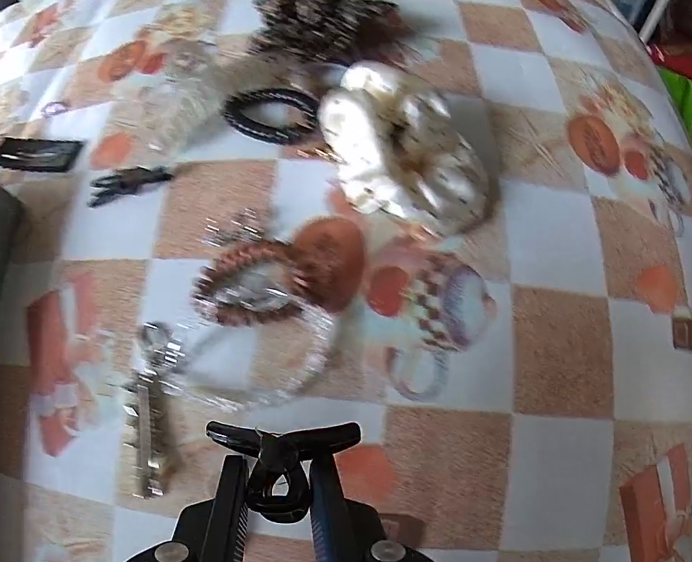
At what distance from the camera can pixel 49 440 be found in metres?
0.181

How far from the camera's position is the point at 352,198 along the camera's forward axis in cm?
21.4

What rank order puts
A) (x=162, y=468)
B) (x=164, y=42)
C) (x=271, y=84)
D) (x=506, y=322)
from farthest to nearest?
1. (x=164, y=42)
2. (x=271, y=84)
3. (x=506, y=322)
4. (x=162, y=468)

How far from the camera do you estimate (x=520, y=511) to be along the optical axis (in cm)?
17.6

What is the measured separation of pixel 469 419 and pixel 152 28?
0.374 m

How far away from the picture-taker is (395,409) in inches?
7.62

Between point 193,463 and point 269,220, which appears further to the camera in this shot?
point 269,220

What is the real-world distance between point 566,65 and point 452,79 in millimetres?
107

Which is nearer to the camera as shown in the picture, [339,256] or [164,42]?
[339,256]

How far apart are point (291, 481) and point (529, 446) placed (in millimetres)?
135

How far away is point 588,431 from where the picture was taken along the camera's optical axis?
0.189 meters

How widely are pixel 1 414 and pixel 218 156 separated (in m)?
0.201

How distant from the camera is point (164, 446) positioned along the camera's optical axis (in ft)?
0.603

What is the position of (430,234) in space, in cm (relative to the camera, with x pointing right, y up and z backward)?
(4.4, 2.5, -22.7)

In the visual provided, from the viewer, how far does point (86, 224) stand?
0.753ft

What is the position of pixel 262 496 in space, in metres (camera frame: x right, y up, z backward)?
(-0.021, -0.056, -0.103)

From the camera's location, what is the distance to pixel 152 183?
0.784ft

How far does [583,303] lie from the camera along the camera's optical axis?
214 mm

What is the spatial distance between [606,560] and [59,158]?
413 mm

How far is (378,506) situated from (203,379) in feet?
0.337

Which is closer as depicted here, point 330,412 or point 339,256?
point 330,412

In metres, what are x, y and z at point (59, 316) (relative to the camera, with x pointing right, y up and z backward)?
(-0.160, -0.015, -0.207)

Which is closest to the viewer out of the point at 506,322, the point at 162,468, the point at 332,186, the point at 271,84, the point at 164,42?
the point at 162,468
